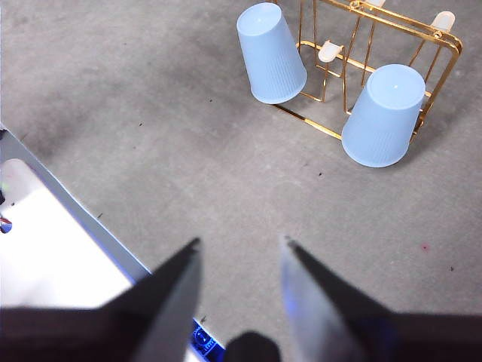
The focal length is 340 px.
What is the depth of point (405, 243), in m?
0.428
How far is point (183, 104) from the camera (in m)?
0.555
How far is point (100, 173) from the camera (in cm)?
53.0
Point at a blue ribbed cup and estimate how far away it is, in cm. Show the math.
Position in the image: (276, 72)
Endpoints: (245, 63), (294, 43)
Size in the image = √((294 − 245)² + (63 − 43)²) = 53 px
True size ≈ 6.6 cm
Distance from the camera = focal length × true size / size in the image = 340 × 6.6 / 53 = 42.3 cm
